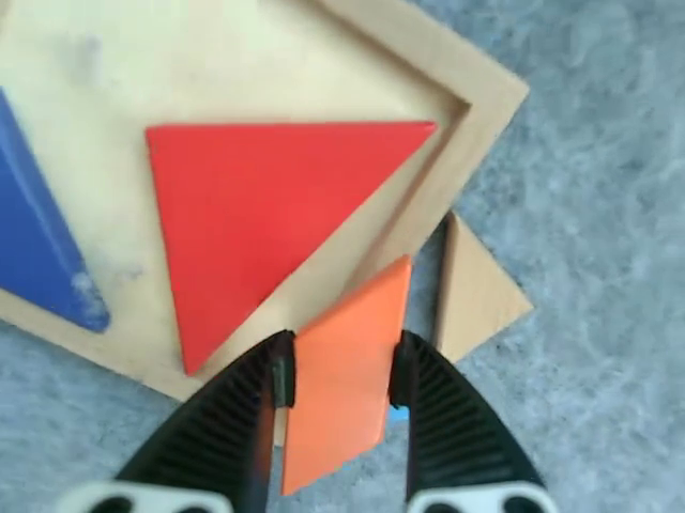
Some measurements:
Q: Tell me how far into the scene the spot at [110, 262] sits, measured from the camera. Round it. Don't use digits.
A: Five inches
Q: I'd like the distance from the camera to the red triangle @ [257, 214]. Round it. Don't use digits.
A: Five inches
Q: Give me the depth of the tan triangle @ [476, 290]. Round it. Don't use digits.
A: Five inches
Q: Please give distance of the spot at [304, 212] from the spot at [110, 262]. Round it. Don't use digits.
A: Two inches
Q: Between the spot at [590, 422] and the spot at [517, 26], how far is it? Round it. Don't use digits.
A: Five inches
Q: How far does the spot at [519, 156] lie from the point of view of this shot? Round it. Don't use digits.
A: Five inches
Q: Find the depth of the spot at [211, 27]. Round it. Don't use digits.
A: Four inches
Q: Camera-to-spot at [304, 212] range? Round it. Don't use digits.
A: Five inches
